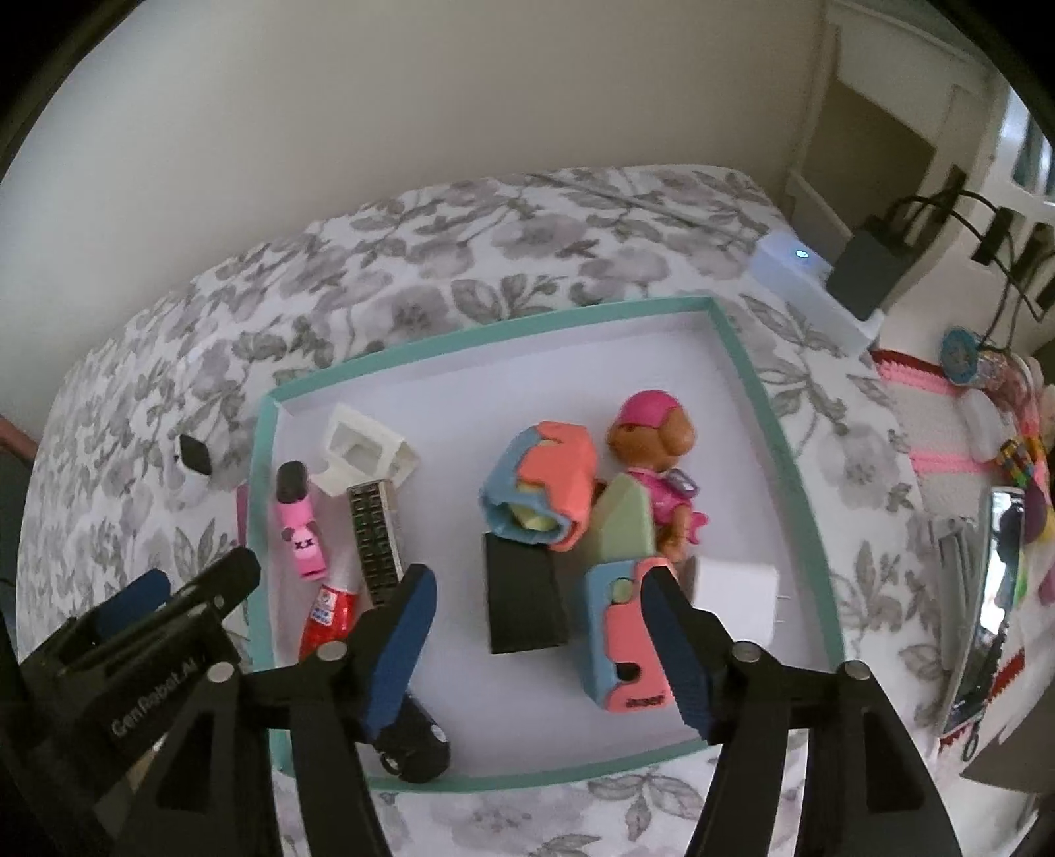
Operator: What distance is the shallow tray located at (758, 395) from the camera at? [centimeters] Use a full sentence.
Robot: The depth of the shallow tray located at (758, 395) is 19 cm.
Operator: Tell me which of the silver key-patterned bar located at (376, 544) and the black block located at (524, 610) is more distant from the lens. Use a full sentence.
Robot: Measured from the camera, the farther of the silver key-patterned bar located at (376, 544) and the black block located at (524, 610) is the silver key-patterned bar.
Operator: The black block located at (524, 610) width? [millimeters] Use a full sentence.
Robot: A grasp on the black block located at (524, 610) requires a jaw opening of about 29 mm.
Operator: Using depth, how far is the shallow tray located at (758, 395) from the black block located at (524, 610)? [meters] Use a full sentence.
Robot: The segment joining the shallow tray located at (758, 395) and the black block located at (524, 610) has a length of 0.16 m.
